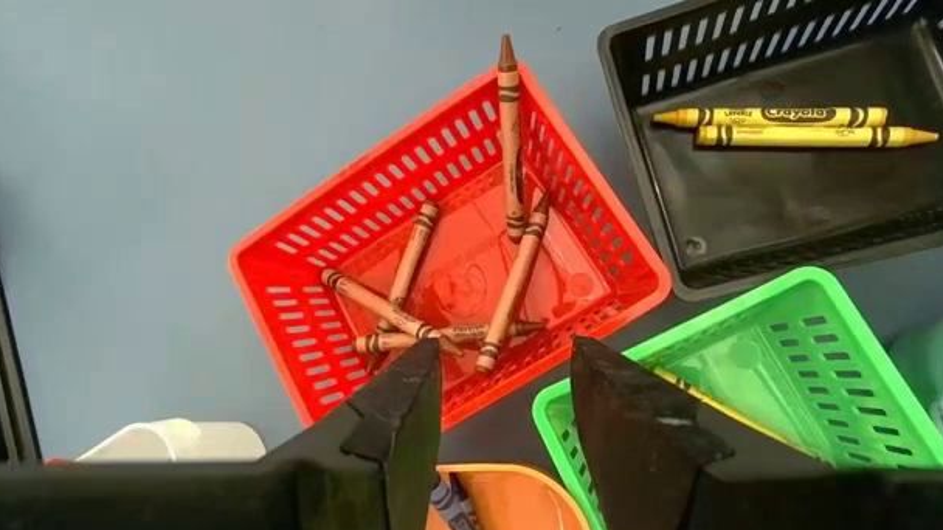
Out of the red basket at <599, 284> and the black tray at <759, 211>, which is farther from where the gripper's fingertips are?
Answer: black tray
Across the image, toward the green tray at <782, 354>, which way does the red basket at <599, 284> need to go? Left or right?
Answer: right
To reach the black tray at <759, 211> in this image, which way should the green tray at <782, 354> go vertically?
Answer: up
